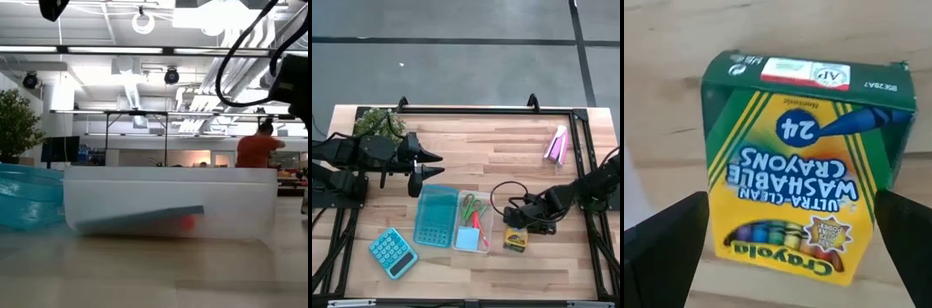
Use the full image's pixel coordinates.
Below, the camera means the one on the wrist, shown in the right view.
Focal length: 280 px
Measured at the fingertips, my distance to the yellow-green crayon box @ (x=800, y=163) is 0.02 meters.
